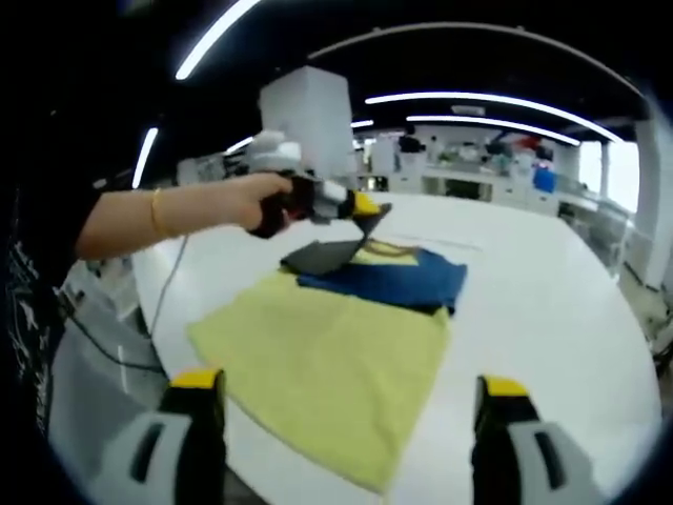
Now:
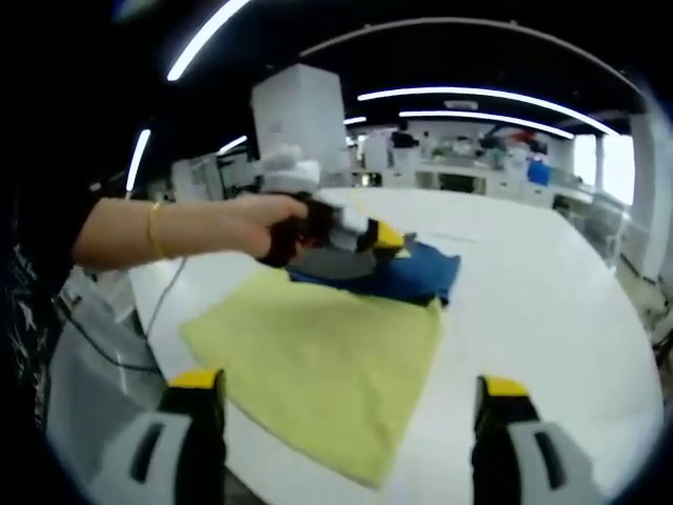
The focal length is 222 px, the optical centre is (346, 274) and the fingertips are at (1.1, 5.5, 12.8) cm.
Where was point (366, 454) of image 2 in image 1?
[372, 460]
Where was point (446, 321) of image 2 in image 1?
[452, 329]
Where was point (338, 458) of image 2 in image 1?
[339, 459]
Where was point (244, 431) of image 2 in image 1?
[245, 432]
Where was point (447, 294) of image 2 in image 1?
[454, 303]
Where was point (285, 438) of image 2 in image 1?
[286, 439]
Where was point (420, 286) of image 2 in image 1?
[426, 294]
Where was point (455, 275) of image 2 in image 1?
[462, 283]
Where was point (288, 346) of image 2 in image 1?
[293, 349]
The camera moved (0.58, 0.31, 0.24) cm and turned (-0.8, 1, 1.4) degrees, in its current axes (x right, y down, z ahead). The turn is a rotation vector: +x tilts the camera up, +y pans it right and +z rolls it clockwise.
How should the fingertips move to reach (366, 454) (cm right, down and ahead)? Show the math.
Same point in image 1: (372, 460)
Lens distortion: too large to triangulate
Estimated depth: about 13.5 cm
Right of the camera: about 1.6 cm
Down from the camera: about 14.7 cm
Offset = (right, down, depth) - fingertips = (1.6, 14.7, 13.5) - (1.1, 5.5, 12.8) = (0.5, 9.2, 0.7) cm
If I closed now, would that point be between the fingertips? no
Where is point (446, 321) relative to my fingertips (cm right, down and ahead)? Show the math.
Same point in image 1: (452, 329)
Lens distortion: small
With the camera's turn undone = (452, 329) rotated by (0.8, -1, -1.4) degrees = (448, 323)
Parallax in x = 448 - 446 = 2 px, too small to triangulate
Estimated depth: about 26.0 cm
Right of the camera: about 12.8 cm
Down from the camera: about 6.1 cm
Offset = (right, down, depth) - fingertips = (12.8, 6.1, 26.0) - (1.1, 5.5, 12.8) = (11.7, 0.6, 13.2) cm
If I closed now, would that point be between the fingertips? no
